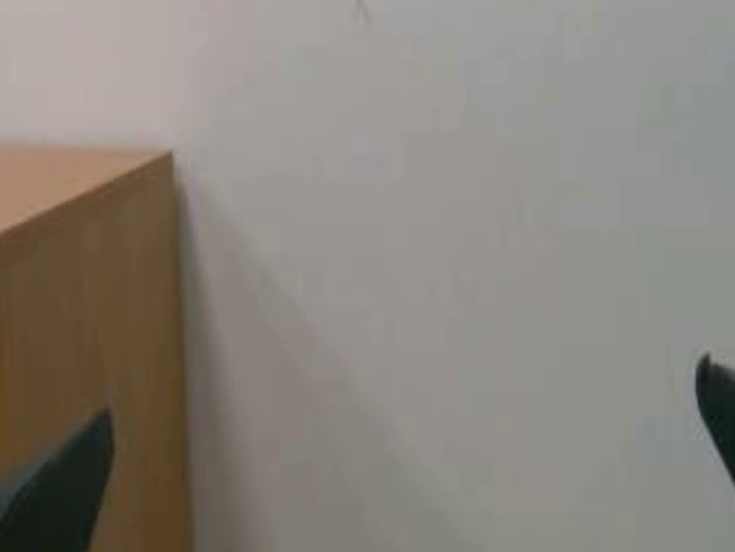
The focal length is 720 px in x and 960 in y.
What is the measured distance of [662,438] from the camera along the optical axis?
0.71 meters

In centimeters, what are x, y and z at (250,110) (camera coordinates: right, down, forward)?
(-11.0, -11.5, 68.3)

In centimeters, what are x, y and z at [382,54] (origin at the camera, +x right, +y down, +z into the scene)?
(1.3, -15.0, 66.6)

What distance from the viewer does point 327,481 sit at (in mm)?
741

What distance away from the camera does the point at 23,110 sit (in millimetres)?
697

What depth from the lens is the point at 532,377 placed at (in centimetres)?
70.6

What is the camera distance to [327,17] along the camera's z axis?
0.66 metres

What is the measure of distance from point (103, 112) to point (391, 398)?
1.143 ft

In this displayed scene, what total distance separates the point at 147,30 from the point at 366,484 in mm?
395

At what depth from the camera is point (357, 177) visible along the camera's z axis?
0.69 m

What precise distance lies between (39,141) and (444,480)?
474 millimetres

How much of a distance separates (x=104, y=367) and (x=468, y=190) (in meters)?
0.35

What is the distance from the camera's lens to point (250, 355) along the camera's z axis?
72.3cm

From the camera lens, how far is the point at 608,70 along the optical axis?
65.5cm

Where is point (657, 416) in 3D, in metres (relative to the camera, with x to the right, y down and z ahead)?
(0.283, 0.104, 0.705)

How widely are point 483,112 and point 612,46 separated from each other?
0.392ft

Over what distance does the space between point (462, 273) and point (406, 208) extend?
0.07 m

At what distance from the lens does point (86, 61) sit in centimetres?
68.5
